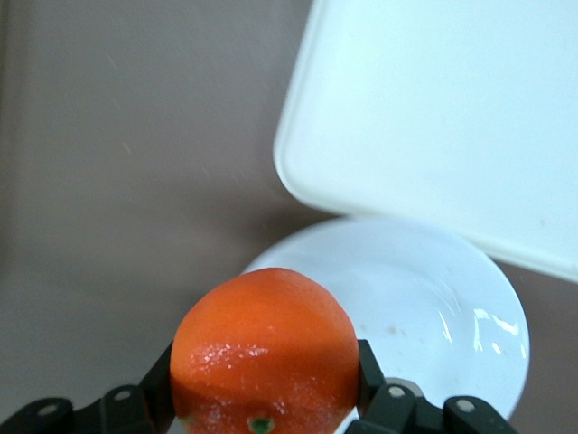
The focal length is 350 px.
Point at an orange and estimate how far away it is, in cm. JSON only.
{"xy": [265, 353], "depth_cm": 11.4}
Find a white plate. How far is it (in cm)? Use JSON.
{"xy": [436, 309], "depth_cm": 26.5}
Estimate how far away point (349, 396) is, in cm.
12.3
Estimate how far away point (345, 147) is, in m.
0.237
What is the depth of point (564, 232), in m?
0.253
